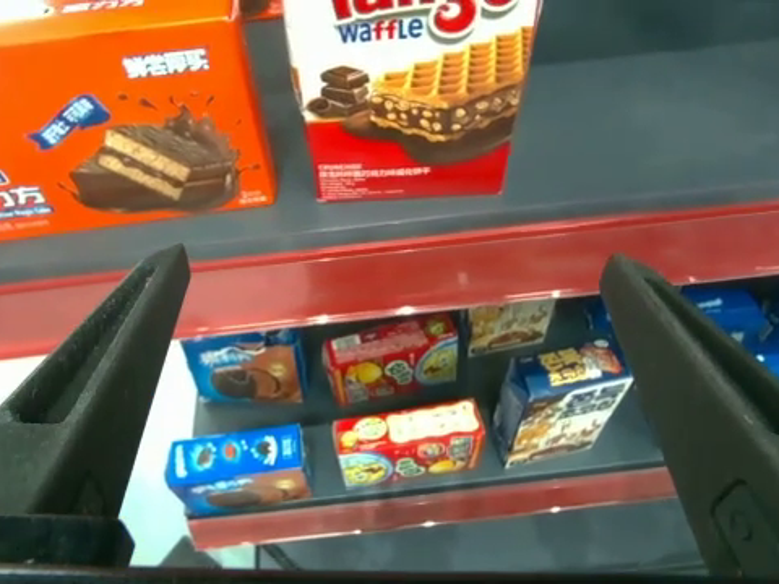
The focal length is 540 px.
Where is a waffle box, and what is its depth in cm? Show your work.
Position in the image: (408, 65)
Edge pixels: (299, 100), (521, 100)
Size in pixels = 521 − 299 = 222 px
Physical size ≈ 9.5 cm
Distance = focal length × physical size ÷ size in pixels = 540 × 9.5 ÷ 222 = 23.1 cm
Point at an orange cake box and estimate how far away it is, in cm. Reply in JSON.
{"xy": [54, 115], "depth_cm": 22.3}
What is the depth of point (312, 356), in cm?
64.4
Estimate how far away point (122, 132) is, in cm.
23.0
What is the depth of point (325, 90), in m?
0.223
